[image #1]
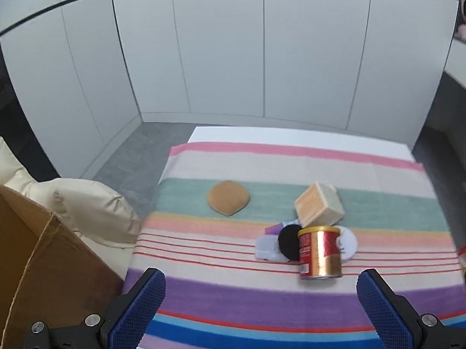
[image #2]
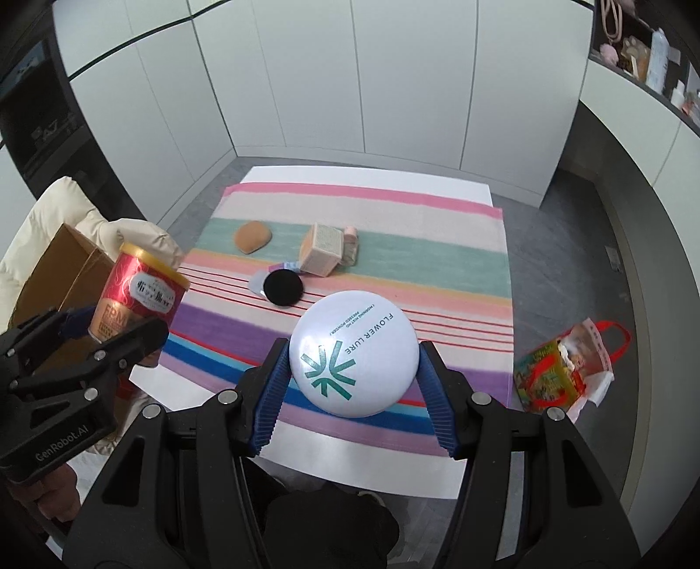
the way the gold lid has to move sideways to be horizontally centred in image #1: left.
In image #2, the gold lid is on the left.
